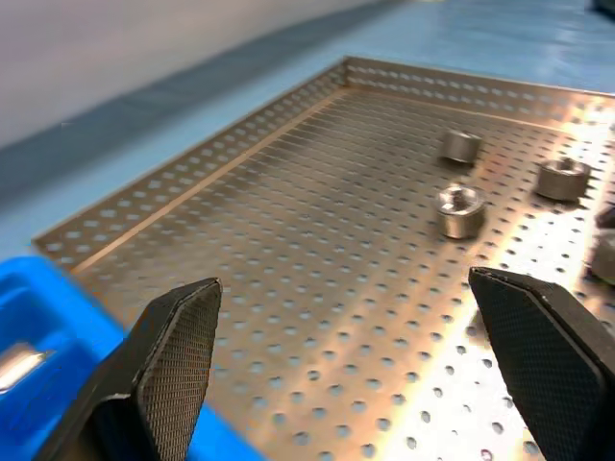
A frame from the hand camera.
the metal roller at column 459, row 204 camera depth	29 cm
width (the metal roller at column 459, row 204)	3 cm
